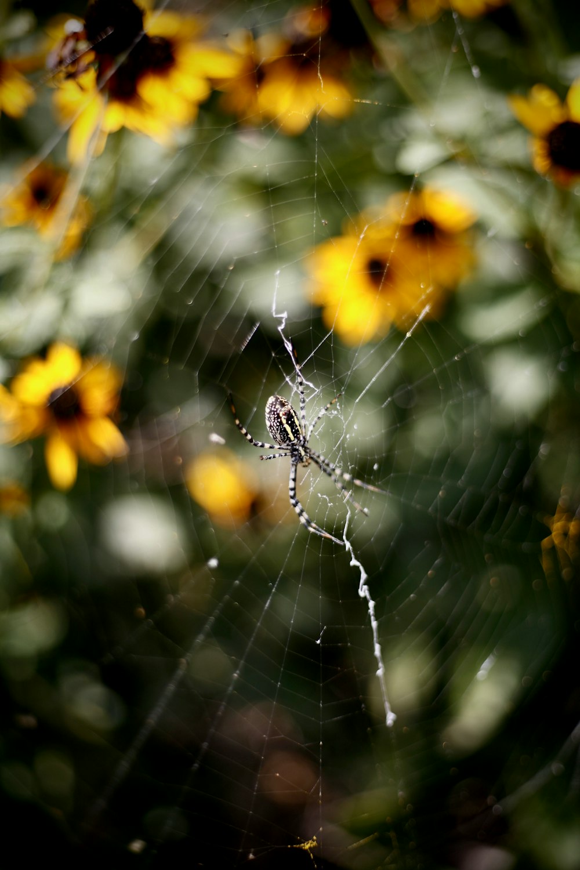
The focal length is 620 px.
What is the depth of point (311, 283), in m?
0.262
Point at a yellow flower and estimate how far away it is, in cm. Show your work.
Position in the image: (142, 85)
Endpoints: (62, 123), (214, 45)
Span in pixels = √((214 - 62)² + (123 - 45)²) = 171 px
Real span ≈ 5.5 cm
Depth = focal length × real span / span in pixels = 620 × 5.5 / 171 = 19.9 cm
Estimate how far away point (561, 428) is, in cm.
29.3
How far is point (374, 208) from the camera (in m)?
0.258
